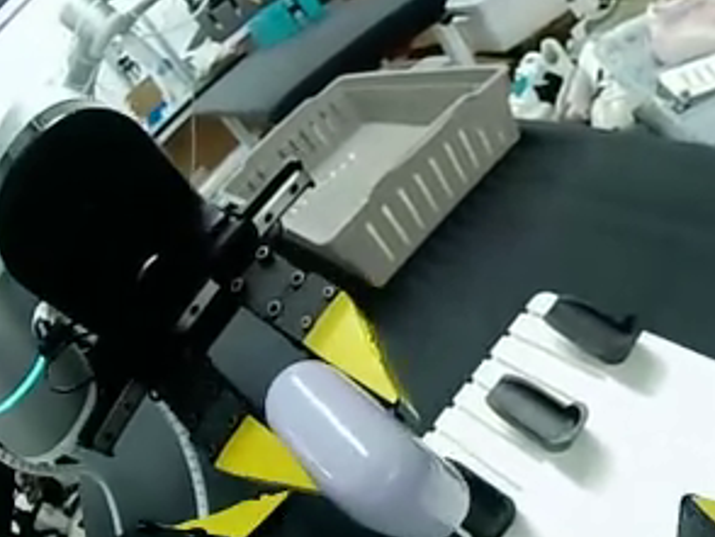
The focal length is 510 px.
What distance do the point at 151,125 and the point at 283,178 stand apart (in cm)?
333.2

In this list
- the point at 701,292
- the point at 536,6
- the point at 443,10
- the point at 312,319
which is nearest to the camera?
the point at 312,319

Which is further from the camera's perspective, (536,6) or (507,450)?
(536,6)

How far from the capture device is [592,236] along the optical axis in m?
0.347

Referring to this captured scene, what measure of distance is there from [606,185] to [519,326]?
0.490ft

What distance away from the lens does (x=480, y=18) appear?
4.948 ft

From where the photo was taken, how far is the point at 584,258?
0.338 meters

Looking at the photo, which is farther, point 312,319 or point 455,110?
point 455,110

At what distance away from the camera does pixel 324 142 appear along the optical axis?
2.389 feet

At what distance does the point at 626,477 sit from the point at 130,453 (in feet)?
1.800

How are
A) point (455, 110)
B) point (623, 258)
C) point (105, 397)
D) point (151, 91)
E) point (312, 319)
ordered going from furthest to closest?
1. point (151, 91)
2. point (455, 110)
3. point (623, 258)
4. point (105, 397)
5. point (312, 319)

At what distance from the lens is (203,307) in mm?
189

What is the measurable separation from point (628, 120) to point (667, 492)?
0.673m

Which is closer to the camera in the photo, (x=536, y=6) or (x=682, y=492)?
(x=682, y=492)

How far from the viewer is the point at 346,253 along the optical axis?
1.379ft

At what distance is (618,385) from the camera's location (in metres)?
0.253

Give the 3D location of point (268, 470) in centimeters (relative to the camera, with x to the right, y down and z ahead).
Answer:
(-2.7, 5.4, 13.4)

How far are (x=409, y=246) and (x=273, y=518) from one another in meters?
0.377

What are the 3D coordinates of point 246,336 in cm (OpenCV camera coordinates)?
(-4.0, 2.3, 18.0)

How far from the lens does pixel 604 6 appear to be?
1.007 metres

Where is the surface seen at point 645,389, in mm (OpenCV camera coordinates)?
(154, 66, 240)

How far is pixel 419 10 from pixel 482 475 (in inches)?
52.96

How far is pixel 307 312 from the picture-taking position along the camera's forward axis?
0.155m
